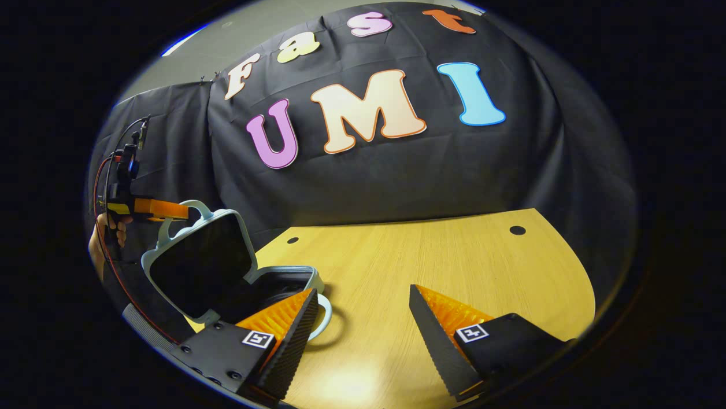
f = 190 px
Query: At what distance from the camera does pixel (x=466, y=309) appear? Tell me briefly.
Result: Pixel (x=466, y=309) is at a depth of 3.5 in.
Query: At what distance from the camera does the desk at (x=430, y=258) appear? Tell me briefly.
Result: The desk at (x=430, y=258) is at a depth of 18.3 in.
Query: At what distance from the camera does pixel (x=328, y=106) appear? Tell me briefly.
Result: Pixel (x=328, y=106) is at a depth of 23.1 in.
Query: At what distance from the camera does pixel (x=241, y=153) appear? Tell me briefly.
Result: Pixel (x=241, y=153) is at a depth of 29.6 in.
Query: At what distance from the camera does pixel (x=404, y=272) appear? Tell me briefly.
Result: Pixel (x=404, y=272) is at a depth of 17.2 in.
Query: At what distance from the camera does pixel (x=255, y=277) appear? Tell me briefly.
Result: Pixel (x=255, y=277) is at a depth of 17.0 in.
Query: Give me the depth of pixel (x=312, y=170). Tell me briefly.
Result: Along the camera's viewing axis, pixel (x=312, y=170) is 27.5 in out.
Query: Pixel (x=512, y=151) is how far from the camera? Tell me briefly.
Result: The camera is separated from pixel (x=512, y=151) by 18.6 in.
